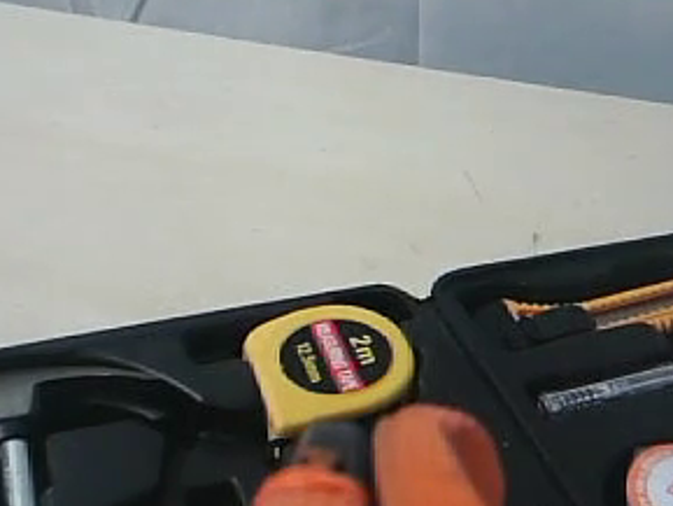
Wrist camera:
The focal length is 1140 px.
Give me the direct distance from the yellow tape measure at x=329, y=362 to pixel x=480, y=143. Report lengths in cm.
About 26.9 cm.
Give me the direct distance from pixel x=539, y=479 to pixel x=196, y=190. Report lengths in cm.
About 25.7 cm.
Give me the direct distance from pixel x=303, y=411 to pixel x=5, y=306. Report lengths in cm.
About 16.1 cm.
